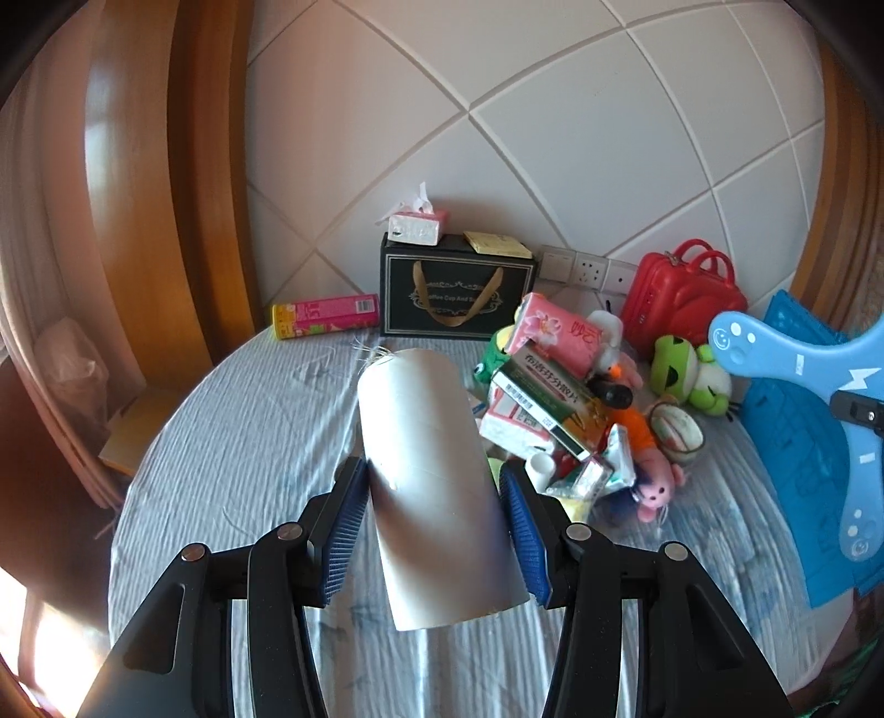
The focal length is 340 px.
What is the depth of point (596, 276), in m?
0.694
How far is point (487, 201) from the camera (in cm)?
61.2
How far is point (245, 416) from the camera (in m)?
0.468
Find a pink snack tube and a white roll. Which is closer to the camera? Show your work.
Pink snack tube: pixel (342, 312), depth: about 62.2 cm
White roll: pixel (446, 549), depth: about 9.2 cm
Depths: 9.2 < 62.2
Closer to the camera: white roll
